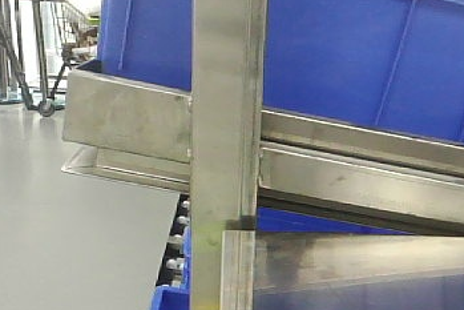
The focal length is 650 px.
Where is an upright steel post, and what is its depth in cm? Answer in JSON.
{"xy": [228, 105], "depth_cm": 57.8}
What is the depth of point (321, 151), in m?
0.650
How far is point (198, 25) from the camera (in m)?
0.558
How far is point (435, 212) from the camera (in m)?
0.628
